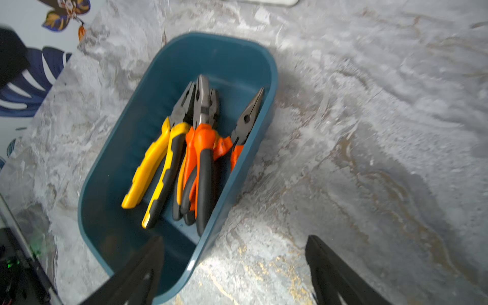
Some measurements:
1. How much further along its pointing direction must the tool tip go to reach the level of the yellow pliers near x=168, y=146 (inches)?
Around 5.0 inches to go.
2. what sideways move puts the gripper in line with the yellow pliers near x=168, y=146 (inches)?
3.4 inches to the left, more or less.
